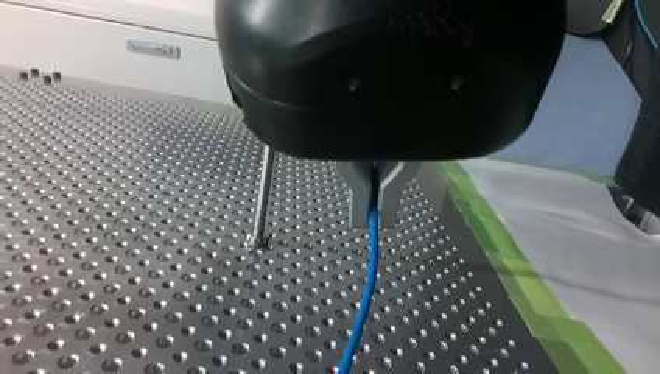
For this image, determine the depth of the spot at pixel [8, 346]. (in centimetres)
22.7 cm
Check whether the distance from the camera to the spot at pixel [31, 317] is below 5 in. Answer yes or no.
No
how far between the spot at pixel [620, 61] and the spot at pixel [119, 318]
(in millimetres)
1178 mm
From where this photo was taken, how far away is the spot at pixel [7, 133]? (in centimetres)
45.6 cm
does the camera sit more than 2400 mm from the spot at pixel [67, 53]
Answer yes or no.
No
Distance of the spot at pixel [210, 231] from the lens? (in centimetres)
36.3 cm
